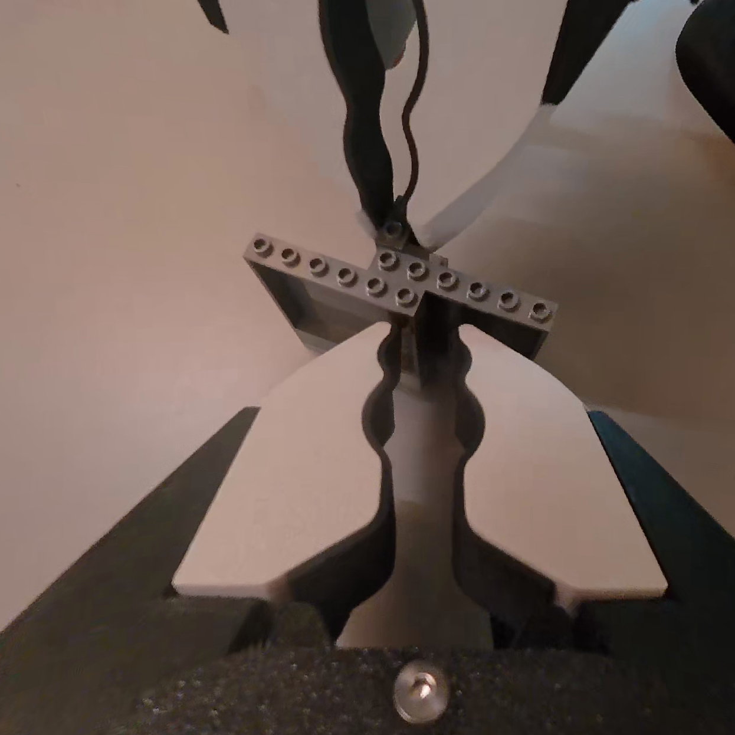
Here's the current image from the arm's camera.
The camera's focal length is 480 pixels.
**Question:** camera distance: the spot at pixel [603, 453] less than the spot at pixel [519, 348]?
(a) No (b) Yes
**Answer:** (b)

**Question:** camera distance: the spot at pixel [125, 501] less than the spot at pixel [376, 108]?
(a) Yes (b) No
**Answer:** (b)

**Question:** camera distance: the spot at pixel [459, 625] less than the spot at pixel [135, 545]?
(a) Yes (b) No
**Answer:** (b)

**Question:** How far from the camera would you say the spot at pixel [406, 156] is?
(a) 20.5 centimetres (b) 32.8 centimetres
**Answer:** (a)

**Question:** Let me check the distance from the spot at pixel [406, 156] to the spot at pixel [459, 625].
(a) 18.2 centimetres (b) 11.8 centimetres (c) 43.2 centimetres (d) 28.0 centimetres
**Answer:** (a)

